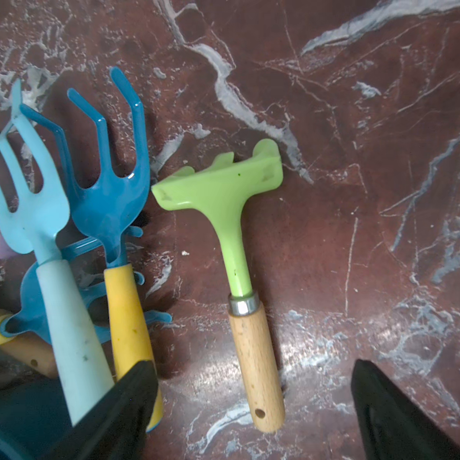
Question: If the gripper swept sideways toward the pale blue handle at (86, 379), which of its sides, right or left, would the gripper reach first, as seen from the camera?
A) left B) right
Answer: B

Question: A person stands across from the camera looking straight at it. To that person, is the glossy pale blue three-pronged rake at (30, 225) on the left or right side of the wooden handle at (249, 328)?
A) right B) left
Answer: A

Question: A curtain drawn sideways across the camera's view hides the wooden handle at (249, 328) sooner than the glossy pale blue three-pronged rake at (30, 225). Was it drawn from the left or right?
A) right B) left
Answer: A

Question: If the pale blue handle at (86, 379) slid straight toward the gripper, which way would it move across this image, left or right?
A) right B) left
Answer: A

